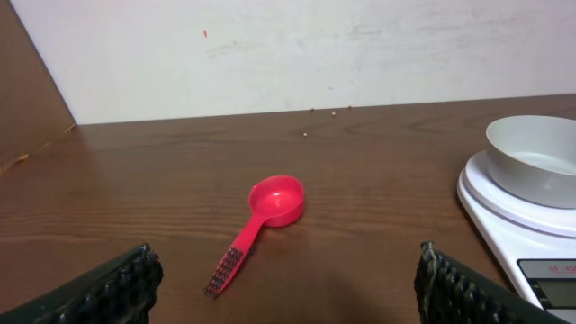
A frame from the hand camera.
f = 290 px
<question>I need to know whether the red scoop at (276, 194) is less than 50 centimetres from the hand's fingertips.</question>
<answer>yes</answer>
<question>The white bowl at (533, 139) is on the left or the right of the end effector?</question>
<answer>right</answer>
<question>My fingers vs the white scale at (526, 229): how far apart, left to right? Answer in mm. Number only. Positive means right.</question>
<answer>220</answer>
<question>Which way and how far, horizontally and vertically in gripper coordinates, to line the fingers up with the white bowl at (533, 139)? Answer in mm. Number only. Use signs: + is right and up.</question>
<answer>[276, -50]</answer>
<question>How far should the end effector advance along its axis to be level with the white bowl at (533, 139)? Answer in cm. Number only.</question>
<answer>23.7</answer>
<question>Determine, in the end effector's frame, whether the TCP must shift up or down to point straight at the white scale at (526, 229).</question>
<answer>down</answer>
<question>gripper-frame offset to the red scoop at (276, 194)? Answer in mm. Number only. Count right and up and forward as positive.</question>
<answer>[-17, -123, 237]</answer>
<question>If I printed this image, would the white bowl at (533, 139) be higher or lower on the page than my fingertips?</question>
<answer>higher</answer>
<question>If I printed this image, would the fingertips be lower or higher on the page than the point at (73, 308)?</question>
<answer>higher</answer>
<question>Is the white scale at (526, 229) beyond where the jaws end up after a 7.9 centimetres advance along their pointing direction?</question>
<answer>yes</answer>
